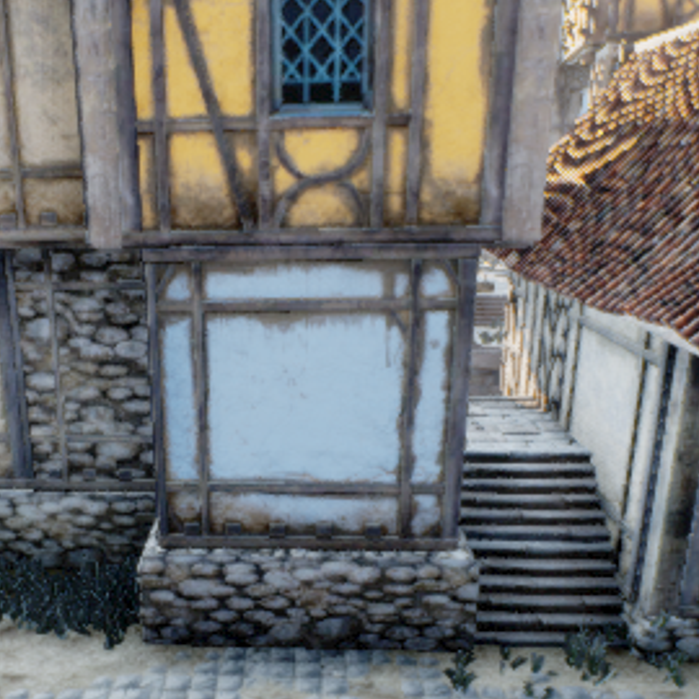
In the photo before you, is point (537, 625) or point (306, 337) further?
point (537, 625)

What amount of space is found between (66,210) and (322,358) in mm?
3076

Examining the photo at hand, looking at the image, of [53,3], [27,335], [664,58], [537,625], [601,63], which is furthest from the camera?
[601,63]

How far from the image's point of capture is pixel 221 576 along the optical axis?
797cm

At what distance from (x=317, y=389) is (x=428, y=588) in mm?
2264

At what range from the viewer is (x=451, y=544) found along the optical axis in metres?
8.30

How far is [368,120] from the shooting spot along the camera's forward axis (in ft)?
24.7

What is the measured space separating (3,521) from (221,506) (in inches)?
126

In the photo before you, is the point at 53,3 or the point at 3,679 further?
the point at 53,3

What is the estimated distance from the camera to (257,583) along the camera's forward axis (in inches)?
316

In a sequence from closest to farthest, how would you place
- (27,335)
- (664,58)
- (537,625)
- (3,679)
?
1. (3,679)
2. (537,625)
3. (27,335)
4. (664,58)

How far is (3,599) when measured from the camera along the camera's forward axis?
854 cm

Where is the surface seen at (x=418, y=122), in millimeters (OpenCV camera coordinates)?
(525, -1882, 7551)

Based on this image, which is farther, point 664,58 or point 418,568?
point 664,58

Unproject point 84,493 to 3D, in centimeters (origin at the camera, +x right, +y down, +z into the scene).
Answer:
(-320, 174, 949)

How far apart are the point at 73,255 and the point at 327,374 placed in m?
3.32

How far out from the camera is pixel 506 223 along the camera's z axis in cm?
783

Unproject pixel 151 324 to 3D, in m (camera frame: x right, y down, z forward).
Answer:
(-1.88, -0.21, 7.66)

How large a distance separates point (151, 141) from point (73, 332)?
2769 millimetres

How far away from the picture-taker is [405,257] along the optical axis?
7692mm

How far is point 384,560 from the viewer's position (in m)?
8.12

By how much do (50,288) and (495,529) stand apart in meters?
5.64

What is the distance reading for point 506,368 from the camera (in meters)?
14.1
